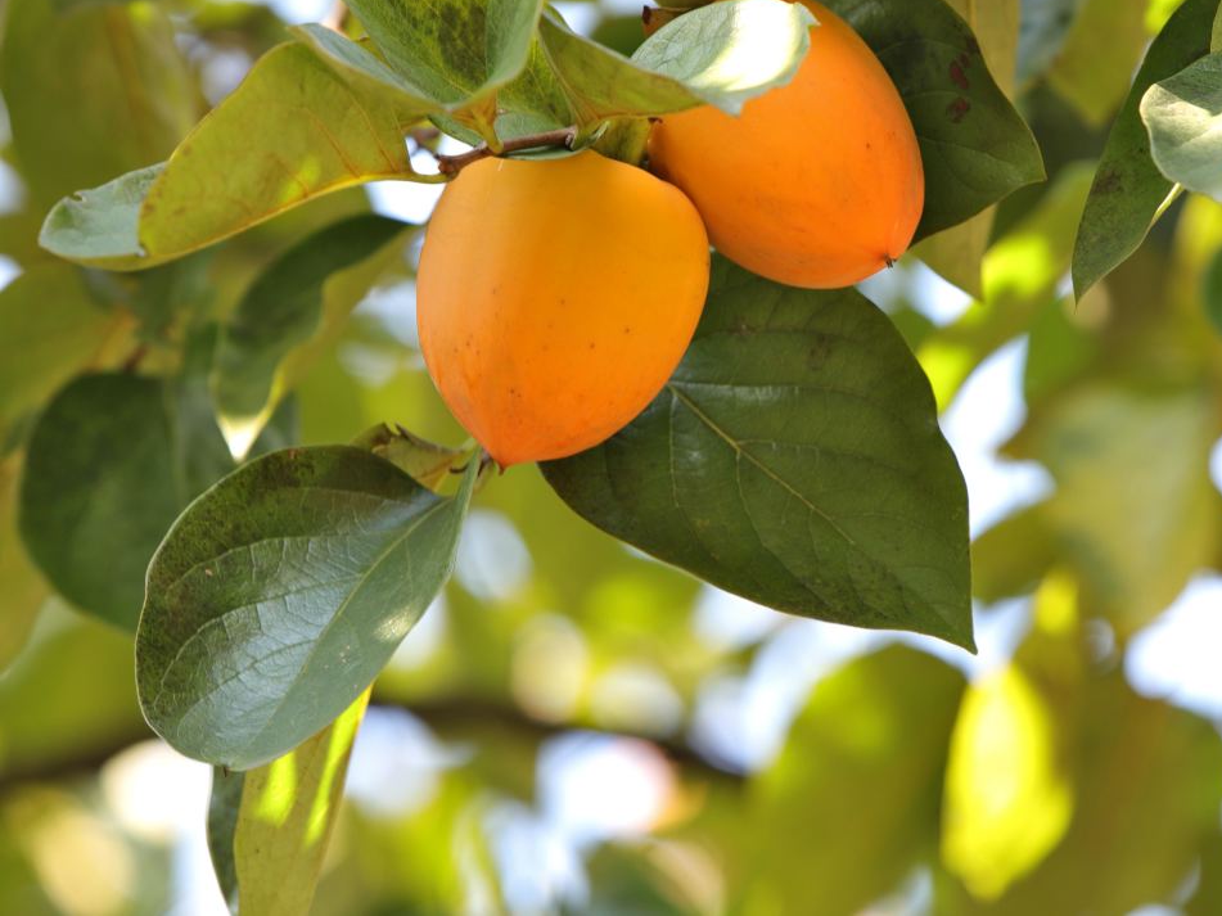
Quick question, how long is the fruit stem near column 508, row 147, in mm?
31 millimetres end to end.
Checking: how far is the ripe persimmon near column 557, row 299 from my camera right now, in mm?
Its depth is about 550 millimetres.
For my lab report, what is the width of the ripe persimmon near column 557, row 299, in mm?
I'd estimate 67 millimetres.
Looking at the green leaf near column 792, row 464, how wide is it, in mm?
78 millimetres, roughly.
